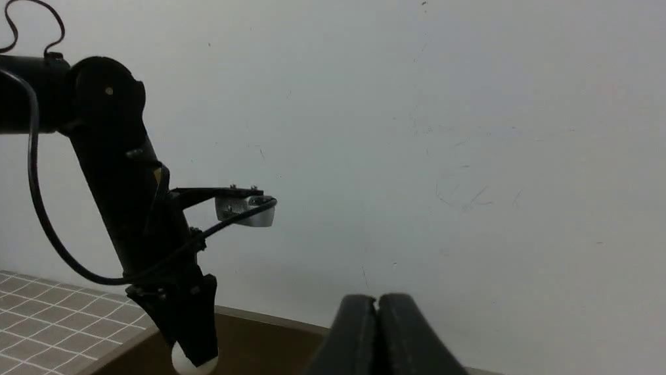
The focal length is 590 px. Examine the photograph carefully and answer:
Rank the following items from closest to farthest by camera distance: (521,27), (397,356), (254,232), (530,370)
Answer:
(397,356) < (521,27) < (530,370) < (254,232)

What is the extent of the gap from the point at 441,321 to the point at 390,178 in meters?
0.172

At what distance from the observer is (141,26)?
0.731 meters

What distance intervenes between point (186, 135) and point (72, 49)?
20.1 cm

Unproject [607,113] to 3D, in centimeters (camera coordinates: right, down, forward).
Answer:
(24.4, -6.6, 52.3)

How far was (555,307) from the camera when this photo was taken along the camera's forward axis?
59.8 centimetres

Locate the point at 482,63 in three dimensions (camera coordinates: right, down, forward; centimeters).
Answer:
(14.1, -11.7, 55.9)

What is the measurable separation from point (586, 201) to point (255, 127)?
1.212 feet

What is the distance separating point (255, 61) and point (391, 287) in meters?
0.298

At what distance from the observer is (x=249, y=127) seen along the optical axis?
27.67 inches

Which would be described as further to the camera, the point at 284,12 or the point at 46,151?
the point at 46,151

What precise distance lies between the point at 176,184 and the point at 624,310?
1.780ft

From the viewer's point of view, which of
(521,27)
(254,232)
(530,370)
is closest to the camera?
(521,27)

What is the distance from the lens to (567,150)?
548 mm

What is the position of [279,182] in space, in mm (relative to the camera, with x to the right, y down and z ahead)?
(-63, -6, 707)

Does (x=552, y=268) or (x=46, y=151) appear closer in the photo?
(x=552, y=268)

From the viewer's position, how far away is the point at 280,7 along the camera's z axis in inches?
25.12

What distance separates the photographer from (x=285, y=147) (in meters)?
0.688

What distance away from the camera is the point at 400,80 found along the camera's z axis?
60.0 cm

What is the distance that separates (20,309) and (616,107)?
840 mm

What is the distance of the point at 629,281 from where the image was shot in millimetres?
558

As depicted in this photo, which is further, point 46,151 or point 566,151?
point 46,151

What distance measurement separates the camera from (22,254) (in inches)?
38.54
